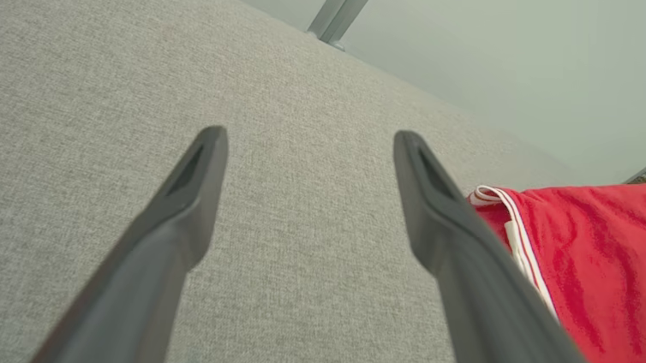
Check which of pixel (337, 130) and pixel (308, 229) is farther from the camera. pixel (337, 130)
Find the distance between pixel (544, 20) and the camera. Measure in cm. Roughly is fine. 75
What's the depth to pixel (284, 110) (cm)? Roughly is fine. 28
If I drew a straight line from pixel (284, 110) to pixel (544, 20), how long would it be (cm)? Roughly is fine. 68
Which of these two is further from the camera: pixel (278, 291), pixel (437, 344)? pixel (437, 344)
